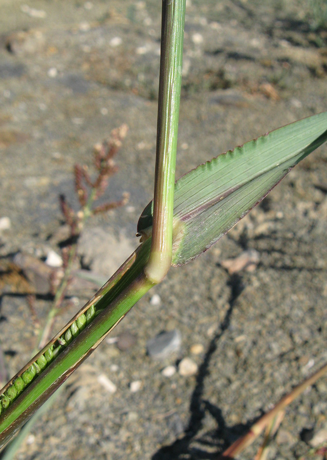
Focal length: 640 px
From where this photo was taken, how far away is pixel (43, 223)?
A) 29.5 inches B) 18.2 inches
B) 18.2 inches
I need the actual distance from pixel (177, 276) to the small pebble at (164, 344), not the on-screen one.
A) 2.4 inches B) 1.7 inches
A) 2.4 inches
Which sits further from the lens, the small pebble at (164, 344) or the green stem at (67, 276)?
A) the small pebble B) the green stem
A) the small pebble
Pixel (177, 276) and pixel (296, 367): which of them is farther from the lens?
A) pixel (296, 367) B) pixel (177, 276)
B) pixel (177, 276)
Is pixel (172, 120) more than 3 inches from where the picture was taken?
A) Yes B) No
A) Yes
